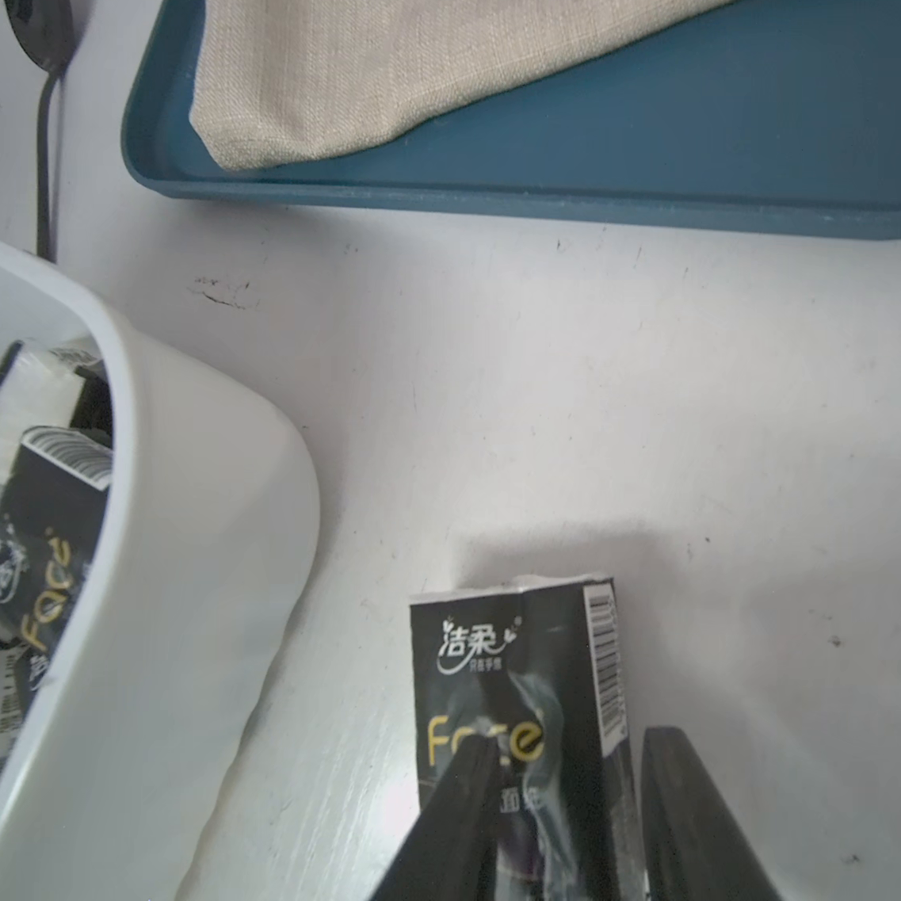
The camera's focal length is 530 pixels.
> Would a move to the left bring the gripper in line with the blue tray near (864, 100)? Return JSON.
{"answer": false}
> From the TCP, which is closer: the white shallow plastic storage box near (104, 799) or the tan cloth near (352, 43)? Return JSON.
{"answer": "white shallow plastic storage box"}
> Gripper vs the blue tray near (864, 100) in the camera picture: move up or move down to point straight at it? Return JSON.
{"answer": "up"}
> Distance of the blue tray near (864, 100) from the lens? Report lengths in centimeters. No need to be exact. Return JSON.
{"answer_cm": 12}
